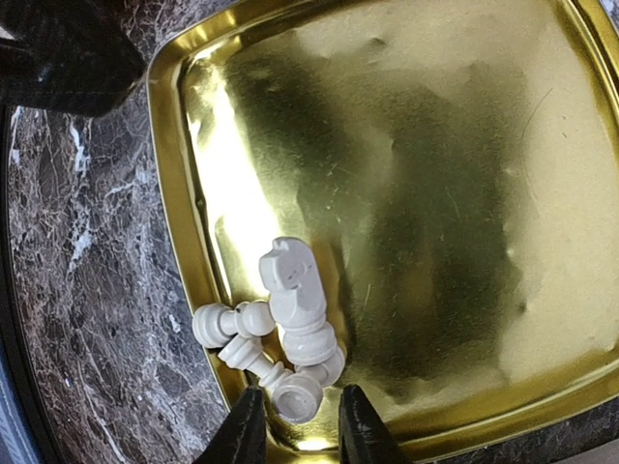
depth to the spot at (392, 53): 9.9 cm
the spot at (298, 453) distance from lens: 11.3 cm
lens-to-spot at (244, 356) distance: 10.3 cm
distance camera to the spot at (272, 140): 11.0 cm
